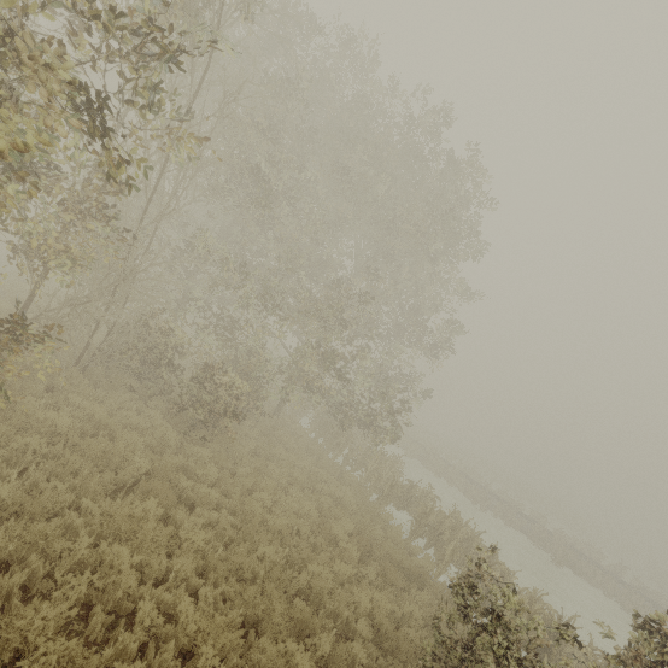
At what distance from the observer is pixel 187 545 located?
703 cm

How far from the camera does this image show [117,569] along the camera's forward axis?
217 inches

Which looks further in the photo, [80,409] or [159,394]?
[159,394]

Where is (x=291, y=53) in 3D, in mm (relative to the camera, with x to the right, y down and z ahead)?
(-1617, -10501, 14577)

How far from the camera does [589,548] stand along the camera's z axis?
3400 centimetres

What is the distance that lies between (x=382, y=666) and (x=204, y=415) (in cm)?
758

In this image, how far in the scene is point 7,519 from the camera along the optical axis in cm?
566

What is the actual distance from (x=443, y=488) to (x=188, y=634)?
2848 cm

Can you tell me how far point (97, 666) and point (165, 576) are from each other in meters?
2.23

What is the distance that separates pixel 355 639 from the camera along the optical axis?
24.7 feet

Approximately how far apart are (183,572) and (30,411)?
4.70 metres

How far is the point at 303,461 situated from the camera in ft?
48.7

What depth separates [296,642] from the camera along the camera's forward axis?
660cm

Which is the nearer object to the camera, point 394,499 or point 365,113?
point 365,113

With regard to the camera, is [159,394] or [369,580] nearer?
[369,580]

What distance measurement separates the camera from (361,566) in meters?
10.3

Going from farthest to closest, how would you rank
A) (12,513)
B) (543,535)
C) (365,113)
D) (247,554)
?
(543,535), (365,113), (247,554), (12,513)

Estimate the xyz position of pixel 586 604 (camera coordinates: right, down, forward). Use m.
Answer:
(14.66, 15.74, 22.42)

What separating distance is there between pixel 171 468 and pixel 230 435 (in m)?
4.26

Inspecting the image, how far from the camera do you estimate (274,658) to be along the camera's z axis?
5920 millimetres

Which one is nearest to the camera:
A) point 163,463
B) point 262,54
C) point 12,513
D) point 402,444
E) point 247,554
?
point 12,513

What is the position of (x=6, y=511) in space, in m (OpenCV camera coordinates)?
(-4.69, 2.55, 5.43)
